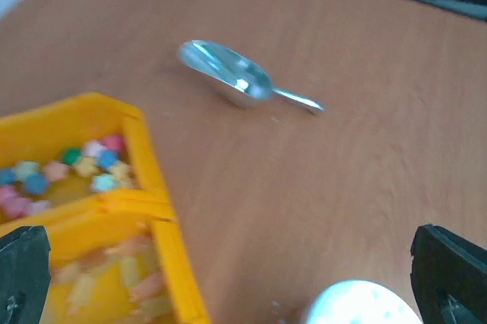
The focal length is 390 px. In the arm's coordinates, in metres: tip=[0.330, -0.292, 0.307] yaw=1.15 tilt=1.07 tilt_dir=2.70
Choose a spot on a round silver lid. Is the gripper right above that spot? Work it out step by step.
Round silver lid: pixel (356, 313)
Spot straight below the gripper: below the image
Offset right in the image ≈ 0.095 m
Offset up in the image ≈ 0.017 m
Image right, in the arm's axes = (cos(yaw), sin(yaw)) = (cos(1.15), sin(1.15)) = (0.408, 0.913)
Image up, in the arm's axes = (-sin(yaw), cos(yaw)) = (-0.913, 0.408)
Move = offset right × image right + offset up × image up = 0.095 × (0.408, 0.913) + 0.017 × (-0.913, 0.408) = (0.023, 0.094) m
Goal = tip + move = (0.330, -0.292) + (0.023, 0.094) = (0.353, -0.198) m
Distance to move = √(0.023² + 0.094²) = 0.097 m
Lined up (within 0.02 m)? 0.097 ≥ 0.02, so no
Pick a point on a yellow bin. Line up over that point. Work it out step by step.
Yellow bin: pixel (85, 222)
Spot straight below the gripper: below the image
Offset right in the image ≈ -0.111 m
Offset up in the image ≈ 0.086 m
Image right, in the arm's axes = (cos(yaw), sin(yaw)) = (cos(1.15), sin(1.15)) = (0.408, 0.913)
Image up, in the arm's axes = (-sin(yaw), cos(yaw)) = (-0.913, 0.408)
Move = offset right × image right + offset up × image up = -0.111 × (0.408, 0.913) + 0.086 × (-0.913, 0.408) = (-0.124, -0.066) m
Goal = tip + move = (0.330, -0.292) + (-0.124, -0.066) = (0.206, -0.358) m
Distance to move = √((-0.124)² + (-0.066)²) = 0.140 m
Lined up before the move (within 0.02 m)? 0.140 ≥ 0.02, so no
